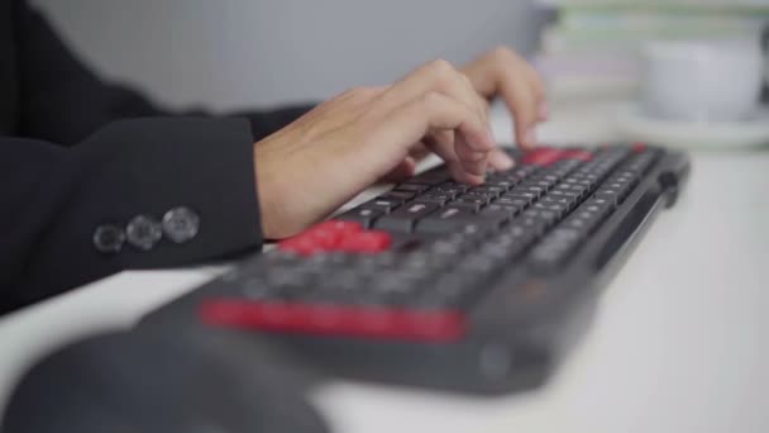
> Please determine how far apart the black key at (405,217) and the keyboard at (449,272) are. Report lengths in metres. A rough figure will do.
0.10
